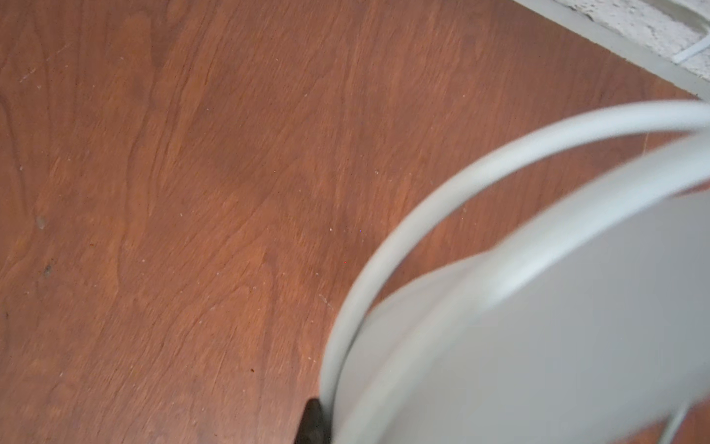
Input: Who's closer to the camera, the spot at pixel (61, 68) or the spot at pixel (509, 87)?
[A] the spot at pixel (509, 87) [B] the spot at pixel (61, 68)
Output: [B]
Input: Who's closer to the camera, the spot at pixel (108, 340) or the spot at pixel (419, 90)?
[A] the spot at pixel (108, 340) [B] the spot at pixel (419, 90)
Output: [A]
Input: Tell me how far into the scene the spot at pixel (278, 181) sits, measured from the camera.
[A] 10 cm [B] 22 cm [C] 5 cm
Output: [B]
